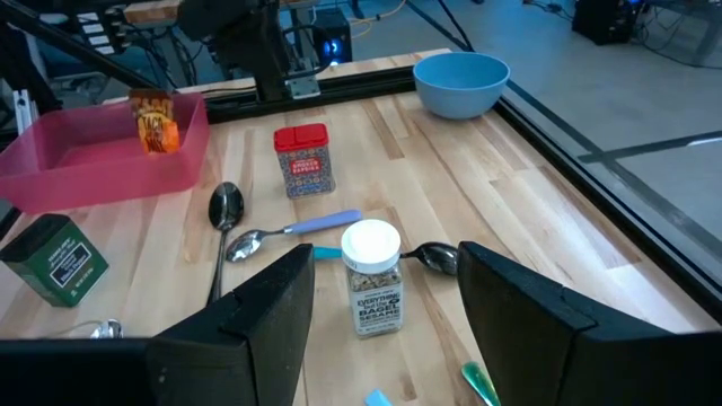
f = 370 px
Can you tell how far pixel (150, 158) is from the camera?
46.6 cm.
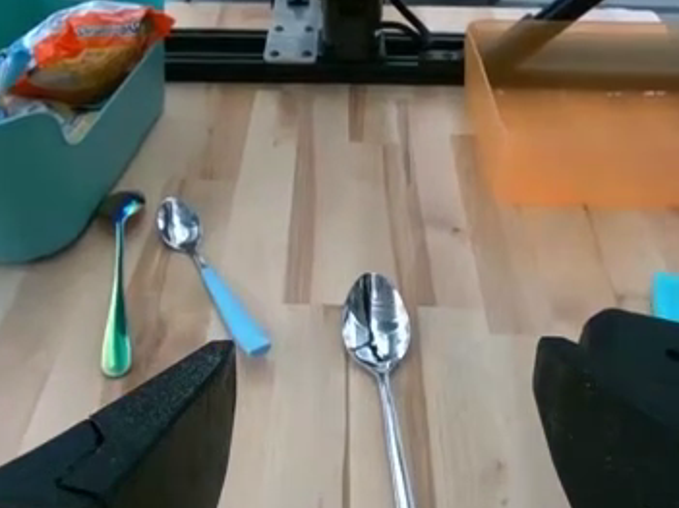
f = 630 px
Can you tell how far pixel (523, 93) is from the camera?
58.5 cm.
